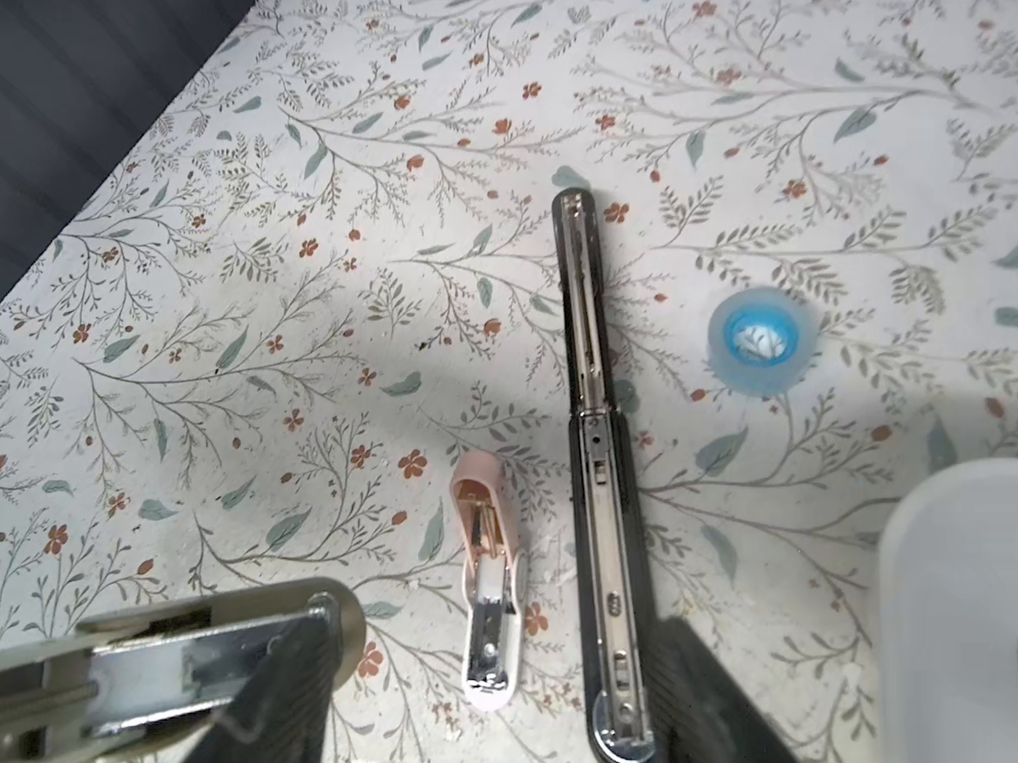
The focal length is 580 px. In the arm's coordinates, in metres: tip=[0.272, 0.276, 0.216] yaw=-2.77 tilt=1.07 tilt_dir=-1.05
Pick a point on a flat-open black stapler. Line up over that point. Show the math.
Flat-open black stapler: pixel (596, 532)
Where the gripper would land: (603, 695)
Offset right in the picture ≈ 0.003 m
Offset up in the picture ≈ 0.061 m
Picture right, in the arm's axes = (cos(yaw), sin(yaw)) = (cos(-2.77), sin(-2.77)) = (-0.932, -0.363)
Picture up, in the arm's axes = (-sin(yaw), cos(yaw)) = (0.363, -0.932)
Move = offset right · picture right + offset up · picture up = 0.003 · (-0.932, -0.363) + 0.061 · (0.363, -0.932) = (0.019, -0.058) m
Goal = tip + move = (0.272, 0.276) + (0.019, -0.058) = (0.291, 0.218) m
Length of the move = √(0.019² + (-0.058)²) = 0.061 m
Already lined up (within 0.02 m)? 0.061 ≥ 0.02, so no
